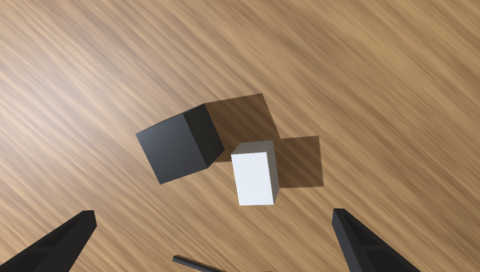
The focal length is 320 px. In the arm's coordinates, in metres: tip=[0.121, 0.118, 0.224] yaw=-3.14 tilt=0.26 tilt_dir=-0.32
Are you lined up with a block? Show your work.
Block: pixel (256, 173)
Going straight down, the gripper lands at: (271, 126)
Gap right in the picture ≈ -0.007 m
Gap up in the picture ≈ -0.030 m
Picture right, in the arm's axes = (cos(yaw), sin(yaw)) = (cos(-3.14), sin(-3.14)) = (-1.000, -0.002)
Picture up, in the arm's axes = (-sin(yaw), cos(yaw)) = (0.002, -1.000)
Move = gap right × picture right + gap up × picture up = -0.007 × (-1.000, -0.002) + (-0.030) × (0.002, -1.000) = (0.007, 0.030) m
New position = tip + move = (0.121, 0.118) + (0.007, 0.030) = (0.128, 0.148) m
Length of the move = √(0.007² + 0.030²) = 0.031 m
Lined up (within 0.02 m)? 0.031 ≥ 0.02, so no
